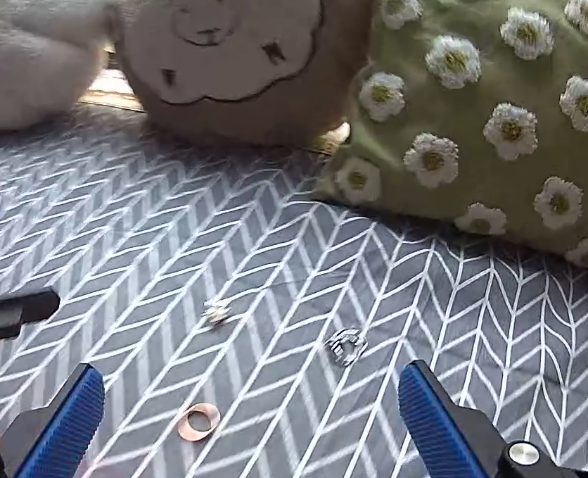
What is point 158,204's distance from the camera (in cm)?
40.6

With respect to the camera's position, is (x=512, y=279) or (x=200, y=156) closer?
(x=512, y=279)

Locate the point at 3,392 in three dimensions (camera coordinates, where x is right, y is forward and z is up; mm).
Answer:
(-209, 249, -112)

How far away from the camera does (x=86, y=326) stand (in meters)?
0.300

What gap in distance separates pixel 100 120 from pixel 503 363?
55.4 centimetres

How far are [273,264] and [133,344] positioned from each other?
0.127 metres

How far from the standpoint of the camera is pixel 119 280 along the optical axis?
0.333m

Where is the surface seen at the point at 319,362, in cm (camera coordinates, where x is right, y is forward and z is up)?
(1.8, 28.5, -8.3)

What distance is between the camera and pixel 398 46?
34.4cm

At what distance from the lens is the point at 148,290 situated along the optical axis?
12.89 inches

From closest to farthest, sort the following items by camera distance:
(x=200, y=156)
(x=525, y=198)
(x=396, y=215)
1. (x=525, y=198)
2. (x=396, y=215)
3. (x=200, y=156)

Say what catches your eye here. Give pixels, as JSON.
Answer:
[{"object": "gold ring", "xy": [197, 421]}]

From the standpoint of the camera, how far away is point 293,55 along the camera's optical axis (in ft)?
1.286

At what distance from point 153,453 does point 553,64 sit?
41.0 cm

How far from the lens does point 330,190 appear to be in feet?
1.320

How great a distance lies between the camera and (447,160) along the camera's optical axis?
339 mm

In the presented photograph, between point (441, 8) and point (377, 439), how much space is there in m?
0.335

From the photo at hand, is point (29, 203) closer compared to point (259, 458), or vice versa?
point (259, 458)
